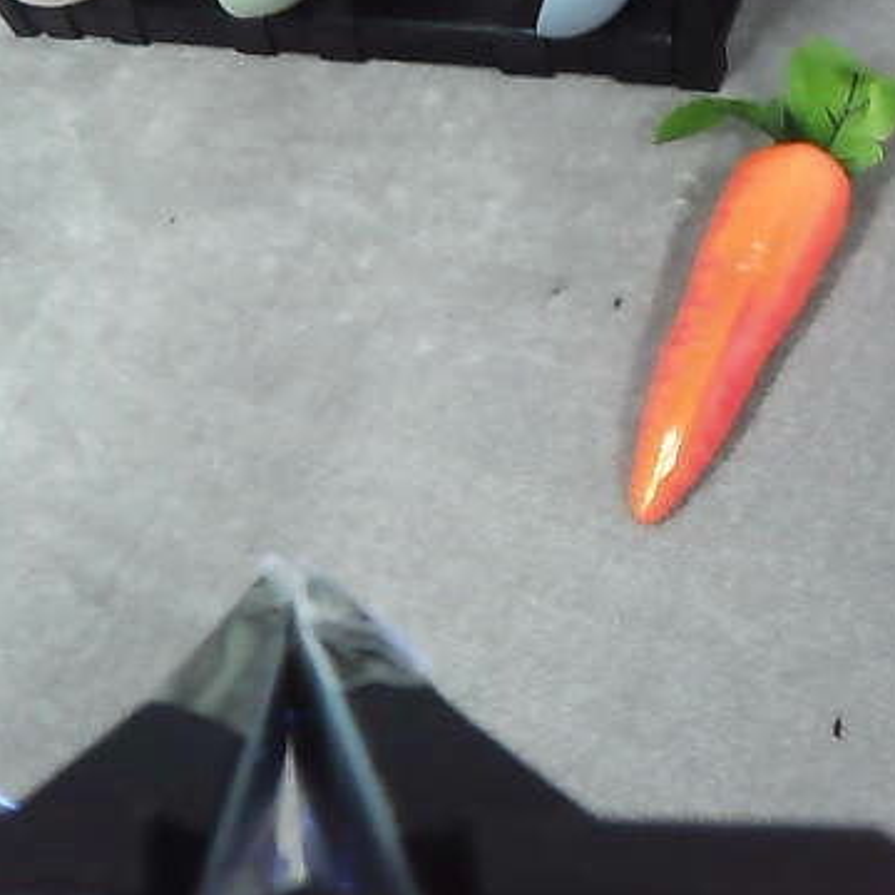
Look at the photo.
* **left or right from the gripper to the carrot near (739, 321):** Right
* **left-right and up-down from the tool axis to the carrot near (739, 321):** Right by 5.8 inches; down by 1.7 inches
